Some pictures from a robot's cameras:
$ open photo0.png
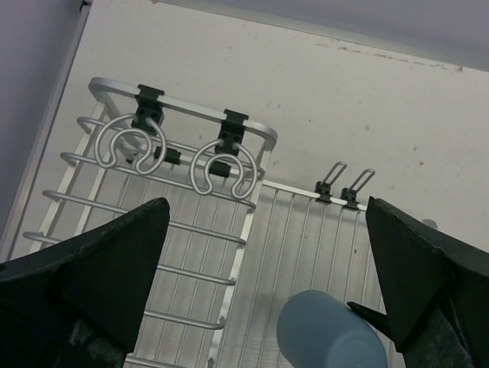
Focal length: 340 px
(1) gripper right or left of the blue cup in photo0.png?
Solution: left
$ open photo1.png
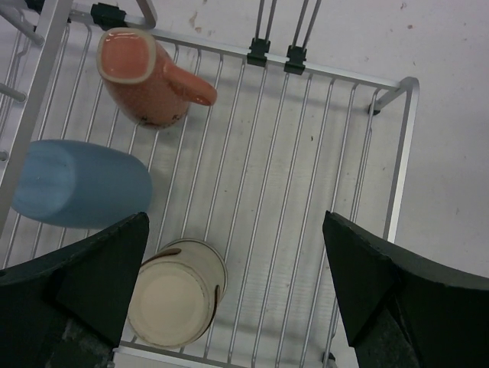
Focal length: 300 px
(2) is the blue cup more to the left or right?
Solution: left
